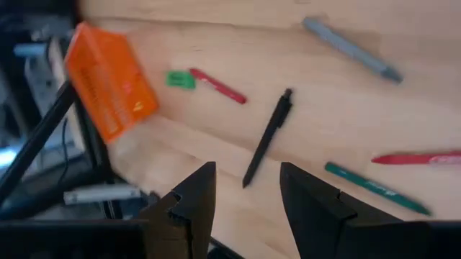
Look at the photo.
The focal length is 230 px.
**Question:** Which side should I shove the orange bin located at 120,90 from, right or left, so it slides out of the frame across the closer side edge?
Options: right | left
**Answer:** right

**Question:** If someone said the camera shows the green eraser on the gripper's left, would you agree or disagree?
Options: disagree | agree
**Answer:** agree

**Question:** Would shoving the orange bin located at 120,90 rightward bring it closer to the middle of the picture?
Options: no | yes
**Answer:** yes

